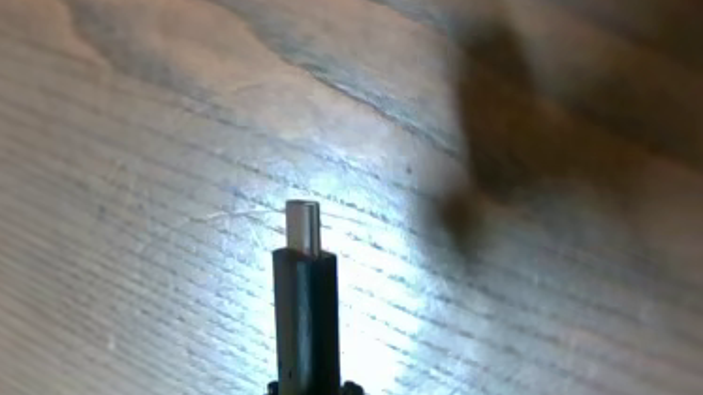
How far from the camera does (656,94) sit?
10.4cm

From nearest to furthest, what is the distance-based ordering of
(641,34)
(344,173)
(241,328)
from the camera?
1. (641,34)
2. (344,173)
3. (241,328)

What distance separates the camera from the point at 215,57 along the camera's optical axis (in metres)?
0.124

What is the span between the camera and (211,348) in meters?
0.149

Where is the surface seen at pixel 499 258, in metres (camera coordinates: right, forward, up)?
(0.028, 0.120, -0.012)

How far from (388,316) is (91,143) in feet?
0.263

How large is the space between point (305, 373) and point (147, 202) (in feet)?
0.256

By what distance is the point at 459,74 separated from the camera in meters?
0.112

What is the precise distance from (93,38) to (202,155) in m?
0.036

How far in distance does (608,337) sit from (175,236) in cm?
9.4

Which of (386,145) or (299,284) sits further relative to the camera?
(386,145)

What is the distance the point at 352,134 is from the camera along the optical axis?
0.396 ft

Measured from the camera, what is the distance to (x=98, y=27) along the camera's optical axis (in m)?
0.130

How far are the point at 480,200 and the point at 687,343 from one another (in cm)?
4.5

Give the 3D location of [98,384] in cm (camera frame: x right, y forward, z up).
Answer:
(-7.2, 16.6, -5.3)

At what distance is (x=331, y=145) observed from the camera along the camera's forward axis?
12.3 cm

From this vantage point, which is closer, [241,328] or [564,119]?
[564,119]

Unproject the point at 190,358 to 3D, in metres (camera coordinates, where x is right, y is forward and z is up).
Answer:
(-0.041, 0.152, -0.041)

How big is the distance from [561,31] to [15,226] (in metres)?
0.140

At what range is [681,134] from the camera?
0.105m

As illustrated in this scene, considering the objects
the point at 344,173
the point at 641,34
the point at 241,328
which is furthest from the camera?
the point at 241,328

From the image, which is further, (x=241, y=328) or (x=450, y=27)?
(x=241, y=328)

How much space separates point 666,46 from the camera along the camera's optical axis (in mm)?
101
